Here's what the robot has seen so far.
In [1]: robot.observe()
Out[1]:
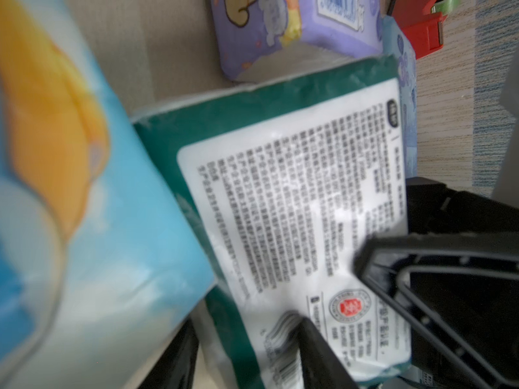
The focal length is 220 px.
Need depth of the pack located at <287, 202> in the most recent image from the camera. 6.6cm.
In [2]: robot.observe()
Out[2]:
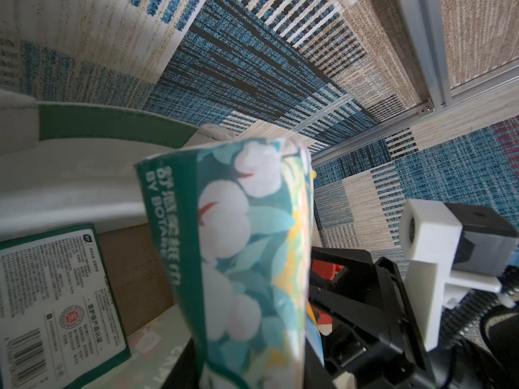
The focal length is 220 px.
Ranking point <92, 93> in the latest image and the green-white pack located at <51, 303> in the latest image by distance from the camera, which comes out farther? Point <92, 93> in the latest image.
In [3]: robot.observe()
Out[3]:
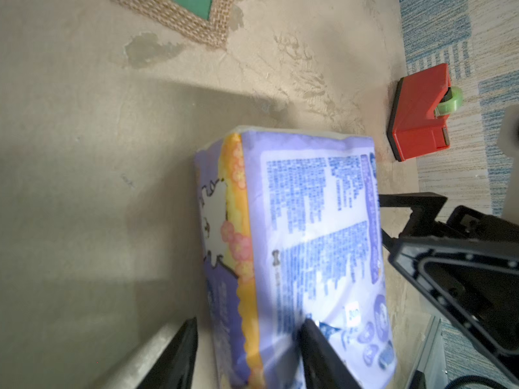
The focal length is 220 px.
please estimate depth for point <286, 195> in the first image 6.6cm.
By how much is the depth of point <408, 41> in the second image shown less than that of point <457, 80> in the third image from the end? 5.4cm.
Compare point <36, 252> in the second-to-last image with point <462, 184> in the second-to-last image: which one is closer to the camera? Point <36, 252> in the second-to-last image.
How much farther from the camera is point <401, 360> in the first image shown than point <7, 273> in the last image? 3.7cm.
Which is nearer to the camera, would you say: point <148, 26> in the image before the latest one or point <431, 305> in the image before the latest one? Point <431, 305> in the image before the latest one.
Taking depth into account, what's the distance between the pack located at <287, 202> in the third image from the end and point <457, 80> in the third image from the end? 52.1cm.
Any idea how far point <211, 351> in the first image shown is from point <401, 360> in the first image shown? 8.8cm.
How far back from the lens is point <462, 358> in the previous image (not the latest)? 17.0cm.
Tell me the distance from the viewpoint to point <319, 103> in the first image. 6.2cm.
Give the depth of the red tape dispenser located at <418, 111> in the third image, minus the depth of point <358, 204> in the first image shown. 25.1cm.
